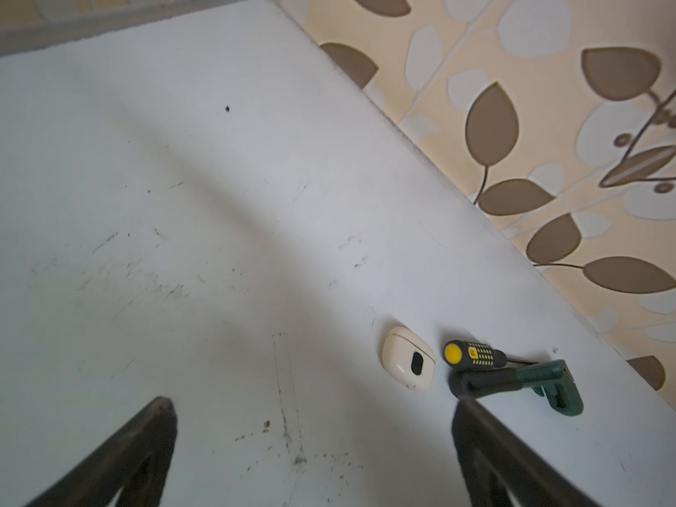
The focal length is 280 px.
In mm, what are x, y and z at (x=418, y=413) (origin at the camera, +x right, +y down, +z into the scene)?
(73, 138, 268)

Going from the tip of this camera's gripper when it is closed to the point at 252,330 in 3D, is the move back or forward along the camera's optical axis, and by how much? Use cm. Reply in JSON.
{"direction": "forward", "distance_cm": 12.0}

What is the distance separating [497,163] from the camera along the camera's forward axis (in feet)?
1.58

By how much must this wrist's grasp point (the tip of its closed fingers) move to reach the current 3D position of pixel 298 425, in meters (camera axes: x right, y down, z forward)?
(-0.021, 0.067, 0.112)

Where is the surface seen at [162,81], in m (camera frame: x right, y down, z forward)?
(-0.169, -0.154, 0.258)

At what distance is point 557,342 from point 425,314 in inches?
11.02

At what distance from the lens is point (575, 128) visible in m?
0.42

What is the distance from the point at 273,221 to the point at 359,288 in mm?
106

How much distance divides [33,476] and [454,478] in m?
0.30

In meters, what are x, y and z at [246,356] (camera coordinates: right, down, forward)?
(-0.069, 0.071, 0.204)

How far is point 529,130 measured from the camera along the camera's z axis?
1.438 feet

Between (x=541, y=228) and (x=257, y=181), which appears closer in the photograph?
(x=257, y=181)

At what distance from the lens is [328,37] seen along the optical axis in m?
0.46

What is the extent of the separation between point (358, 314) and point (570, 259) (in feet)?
1.52

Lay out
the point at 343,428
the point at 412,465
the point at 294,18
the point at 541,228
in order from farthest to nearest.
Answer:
the point at 541,228
the point at 294,18
the point at 412,465
the point at 343,428

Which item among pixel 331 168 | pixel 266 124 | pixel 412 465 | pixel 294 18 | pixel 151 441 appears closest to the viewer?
pixel 151 441

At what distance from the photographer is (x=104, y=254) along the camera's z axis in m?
0.18

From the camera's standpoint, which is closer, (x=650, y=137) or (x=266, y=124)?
(x=266, y=124)

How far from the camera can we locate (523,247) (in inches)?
21.68

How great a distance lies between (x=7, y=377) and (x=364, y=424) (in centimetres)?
23.0

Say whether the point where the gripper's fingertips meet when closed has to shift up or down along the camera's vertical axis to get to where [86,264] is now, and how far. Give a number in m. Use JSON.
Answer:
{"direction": "up", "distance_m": 0.044}

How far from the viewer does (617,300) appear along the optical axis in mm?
545

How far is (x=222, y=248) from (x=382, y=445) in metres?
0.20

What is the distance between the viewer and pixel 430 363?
0.27 m

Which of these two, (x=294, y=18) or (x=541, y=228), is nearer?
(x=294, y=18)

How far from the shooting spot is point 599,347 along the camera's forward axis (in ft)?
1.77

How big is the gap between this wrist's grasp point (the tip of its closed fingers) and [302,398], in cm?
13.4
